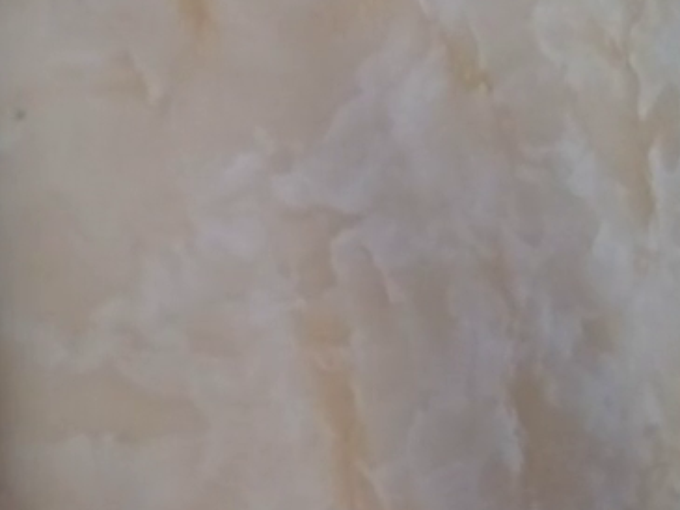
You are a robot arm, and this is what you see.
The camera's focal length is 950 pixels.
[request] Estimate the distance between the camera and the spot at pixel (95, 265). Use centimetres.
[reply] 18.4 centimeters.
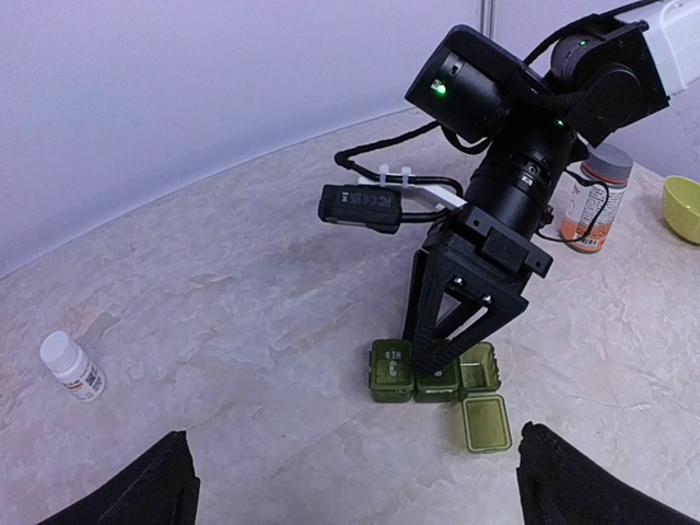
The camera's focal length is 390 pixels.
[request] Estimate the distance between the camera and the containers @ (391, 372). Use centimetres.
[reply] 24.5 centimeters.
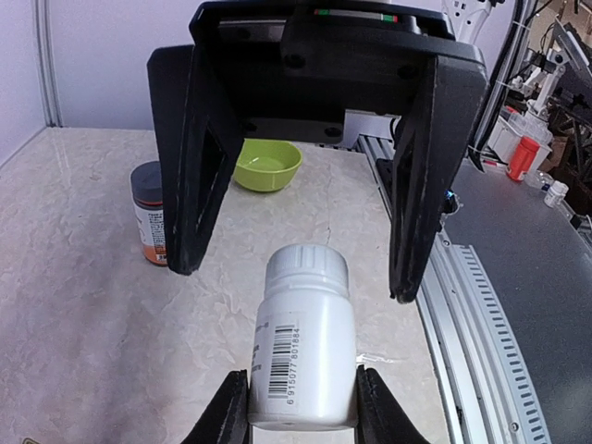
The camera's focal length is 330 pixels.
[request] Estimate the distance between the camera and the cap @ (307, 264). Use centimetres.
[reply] 10.0 centimeters.
